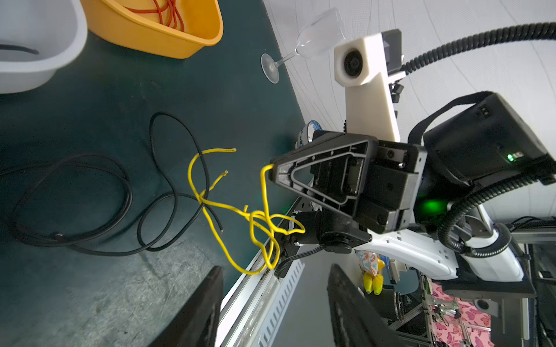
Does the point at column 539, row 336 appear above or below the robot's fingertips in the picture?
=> Below.
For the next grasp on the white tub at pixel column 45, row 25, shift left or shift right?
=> Left.
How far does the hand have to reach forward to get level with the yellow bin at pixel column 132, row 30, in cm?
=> 17 cm.
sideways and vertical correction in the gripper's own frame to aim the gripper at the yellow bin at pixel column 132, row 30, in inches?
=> 5 in to the left / 4 in up.
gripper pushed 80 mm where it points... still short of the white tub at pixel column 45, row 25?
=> Yes.
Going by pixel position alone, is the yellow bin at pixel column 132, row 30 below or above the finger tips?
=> Above.
